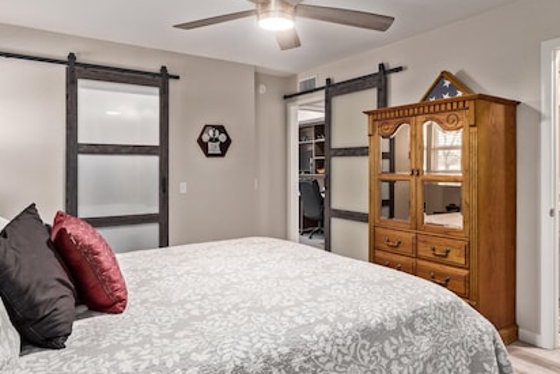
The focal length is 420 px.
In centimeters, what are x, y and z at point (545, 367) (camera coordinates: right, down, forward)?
(174, 118, 273)

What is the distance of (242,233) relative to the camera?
505 cm

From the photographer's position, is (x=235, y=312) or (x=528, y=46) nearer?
(x=235, y=312)

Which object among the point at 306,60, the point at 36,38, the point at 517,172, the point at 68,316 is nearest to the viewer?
the point at 68,316

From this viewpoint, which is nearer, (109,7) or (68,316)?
(68,316)

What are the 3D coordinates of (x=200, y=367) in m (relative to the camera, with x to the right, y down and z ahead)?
(-0.23, 0.53, 1.26)

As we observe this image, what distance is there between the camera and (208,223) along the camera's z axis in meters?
4.75

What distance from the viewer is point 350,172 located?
466 cm

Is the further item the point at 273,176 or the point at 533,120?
the point at 273,176

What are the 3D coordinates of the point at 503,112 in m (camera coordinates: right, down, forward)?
(1.67, -0.56, 3.02)

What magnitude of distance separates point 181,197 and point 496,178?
3.08 meters

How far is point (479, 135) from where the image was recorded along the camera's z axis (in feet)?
9.50

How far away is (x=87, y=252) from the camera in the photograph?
68.9 inches

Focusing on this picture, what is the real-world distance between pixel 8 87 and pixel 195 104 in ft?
5.56

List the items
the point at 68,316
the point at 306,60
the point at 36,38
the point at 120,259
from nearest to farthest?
the point at 68,316 < the point at 120,259 < the point at 36,38 < the point at 306,60

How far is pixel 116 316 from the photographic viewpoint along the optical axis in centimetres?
165

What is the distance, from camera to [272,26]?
91.0 inches

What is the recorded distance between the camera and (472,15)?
3290 millimetres

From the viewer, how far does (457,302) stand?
6.15 feet

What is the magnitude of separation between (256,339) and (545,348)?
2.63 metres

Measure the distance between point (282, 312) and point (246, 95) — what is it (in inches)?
146

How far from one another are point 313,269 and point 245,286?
44 centimetres

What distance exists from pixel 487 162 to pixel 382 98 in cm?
150
